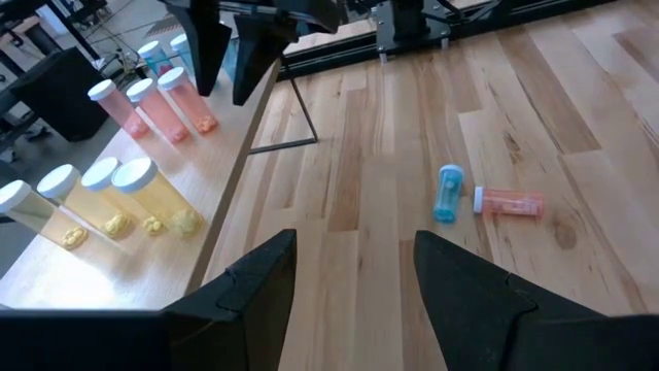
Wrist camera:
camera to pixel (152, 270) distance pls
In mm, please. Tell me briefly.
Relative to the camera, pixel (152, 270) sits at a depth of 231 mm.
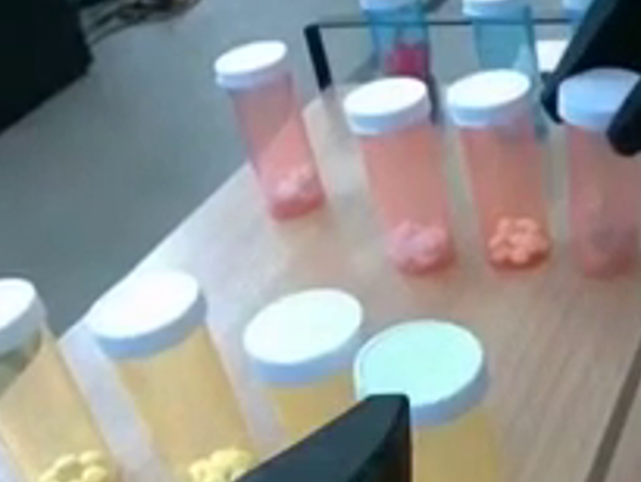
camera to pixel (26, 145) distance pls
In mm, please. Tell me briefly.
Relative to the camera, pixel (26, 145) sits at a depth of 3229 mm.
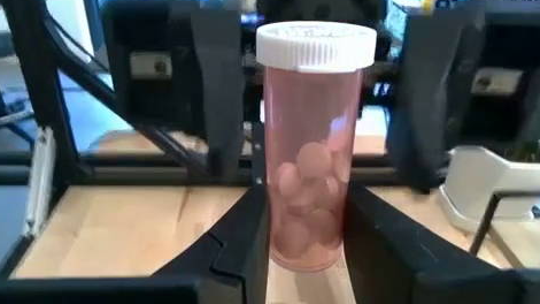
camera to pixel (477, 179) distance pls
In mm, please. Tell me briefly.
Relative to the camera, pixel (477, 179) sits at a depth of 508 mm.
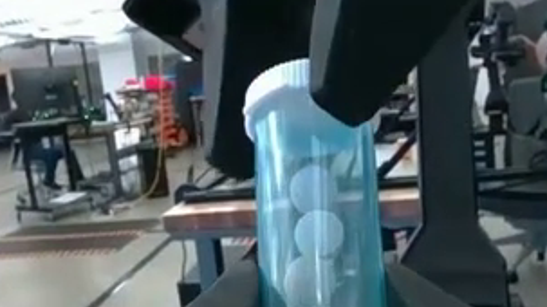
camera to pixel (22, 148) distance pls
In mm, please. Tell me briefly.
Relative to the camera, pixel (22, 148) sits at a depth of 5383 mm.
